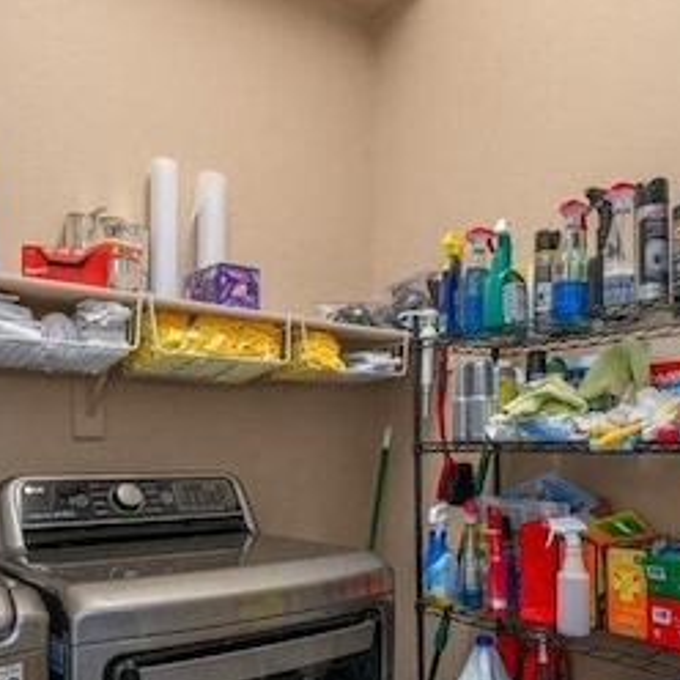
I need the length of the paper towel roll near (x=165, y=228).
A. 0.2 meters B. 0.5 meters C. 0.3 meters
C.

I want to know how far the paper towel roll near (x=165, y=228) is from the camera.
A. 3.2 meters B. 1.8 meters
B.

